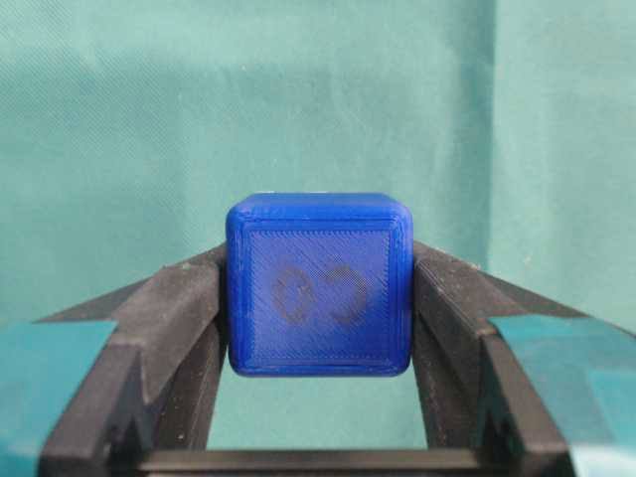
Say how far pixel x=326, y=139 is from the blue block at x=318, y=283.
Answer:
Somewhere around 13.3 centimetres.
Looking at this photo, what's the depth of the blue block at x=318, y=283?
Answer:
Depth: 13.5 centimetres.
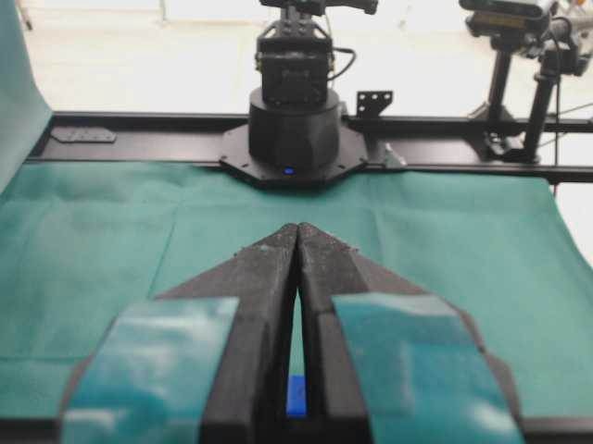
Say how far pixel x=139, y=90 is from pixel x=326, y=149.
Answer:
Somewhere around 233.1 centimetres.
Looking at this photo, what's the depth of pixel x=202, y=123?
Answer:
Depth: 92.4 centimetres.
